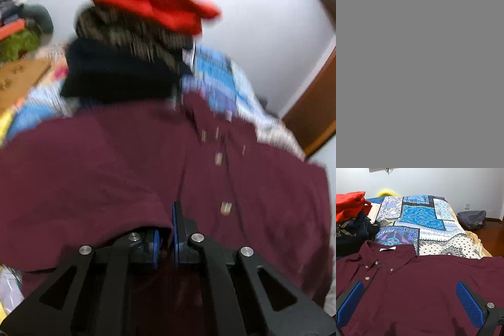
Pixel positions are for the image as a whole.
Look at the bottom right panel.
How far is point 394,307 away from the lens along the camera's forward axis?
20.6 cm

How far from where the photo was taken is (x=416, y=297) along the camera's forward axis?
22.6 cm

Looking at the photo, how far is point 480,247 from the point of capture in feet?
1.329

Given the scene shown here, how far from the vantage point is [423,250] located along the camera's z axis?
0.416 meters

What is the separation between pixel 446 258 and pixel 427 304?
157 millimetres

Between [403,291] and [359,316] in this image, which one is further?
[403,291]

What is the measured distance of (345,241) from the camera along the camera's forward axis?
1.191 feet

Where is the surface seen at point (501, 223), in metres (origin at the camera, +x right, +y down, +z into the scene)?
(1.627, -0.546, 1.687)

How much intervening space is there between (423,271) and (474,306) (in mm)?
223

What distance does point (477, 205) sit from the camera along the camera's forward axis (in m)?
1.560

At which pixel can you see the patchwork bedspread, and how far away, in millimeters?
[430, 226], 566 millimeters

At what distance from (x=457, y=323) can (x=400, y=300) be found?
0.430 feet

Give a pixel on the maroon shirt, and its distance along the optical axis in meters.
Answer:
(412,293), 0.236 meters

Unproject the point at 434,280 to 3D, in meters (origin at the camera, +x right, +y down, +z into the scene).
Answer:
(0.036, 0.069, 0.256)

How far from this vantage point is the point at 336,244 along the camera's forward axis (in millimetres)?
353

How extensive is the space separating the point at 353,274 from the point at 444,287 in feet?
0.878

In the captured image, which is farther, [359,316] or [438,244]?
[438,244]

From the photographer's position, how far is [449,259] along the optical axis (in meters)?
0.318

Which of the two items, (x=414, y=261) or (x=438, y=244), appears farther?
(x=438, y=244)
